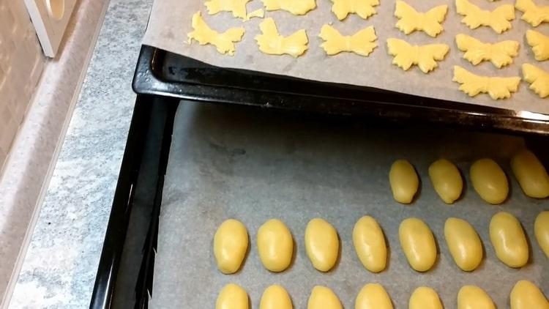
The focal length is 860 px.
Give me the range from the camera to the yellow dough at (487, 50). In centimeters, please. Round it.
70

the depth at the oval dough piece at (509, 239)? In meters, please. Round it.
0.79

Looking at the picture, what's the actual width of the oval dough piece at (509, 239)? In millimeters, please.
31

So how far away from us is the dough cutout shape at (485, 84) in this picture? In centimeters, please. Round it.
68

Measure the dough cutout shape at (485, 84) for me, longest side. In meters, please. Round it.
0.05

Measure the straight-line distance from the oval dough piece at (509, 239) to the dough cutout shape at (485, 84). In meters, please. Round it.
0.18

